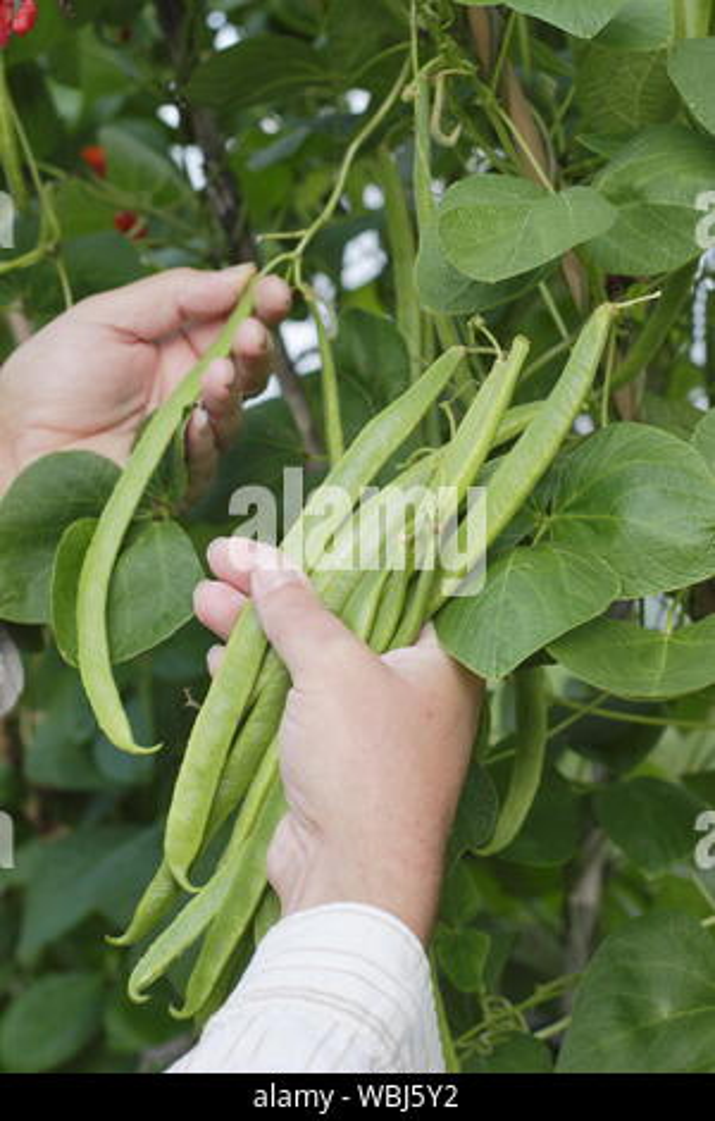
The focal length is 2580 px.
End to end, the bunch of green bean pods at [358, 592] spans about 33.1 cm.
